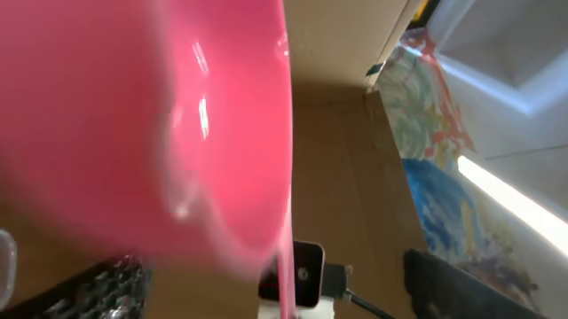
> which is deeper pixel <358, 226> or pixel <450, 74>
Pixel <450, 74> sits farther back.
> How far into the scene is pixel <481, 142>, counting from the camera (meters)?
Pixel <481, 142> sits about 2.34 meters away.
> Camera-to-pixel <438, 35> range (meters)?
Estimated at 2.59 meters.
> I want to know how far pixel <437, 166> is from the camera. Report lengths in meters.
Approximately 2.43 meters.
> Distance from camera to pixel <438, 28>: does it exceed 1.8 meters?
yes
> Find the distance between pixel <460, 146> and the camera. Report lengths in meters.
It's about 2.37 meters away.
